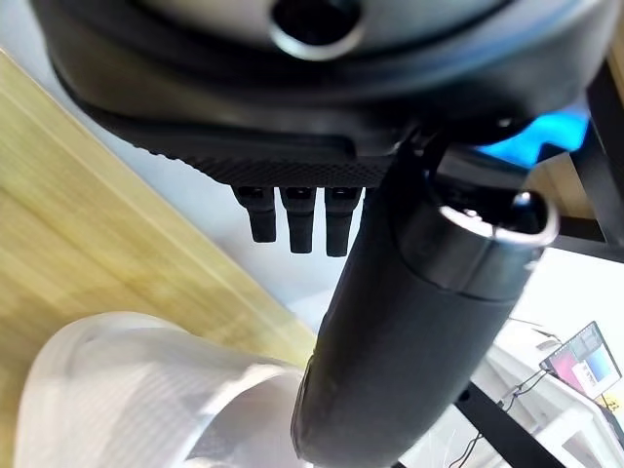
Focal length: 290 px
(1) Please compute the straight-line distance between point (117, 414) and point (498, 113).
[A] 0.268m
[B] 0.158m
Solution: [B]
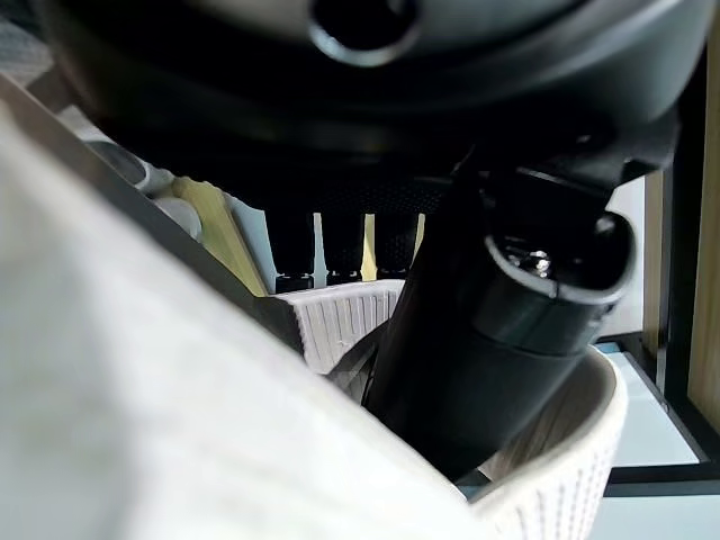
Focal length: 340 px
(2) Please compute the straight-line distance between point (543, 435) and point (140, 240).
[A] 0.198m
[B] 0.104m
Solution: [B]
